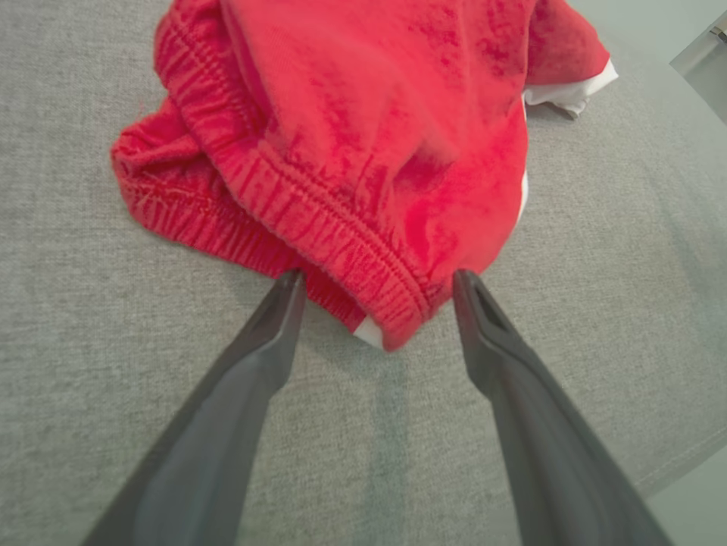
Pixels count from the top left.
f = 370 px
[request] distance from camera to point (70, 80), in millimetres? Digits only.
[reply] 128
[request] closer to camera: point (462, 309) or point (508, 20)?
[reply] point (462, 309)
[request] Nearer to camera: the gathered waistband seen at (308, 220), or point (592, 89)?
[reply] gathered waistband seen at (308, 220)
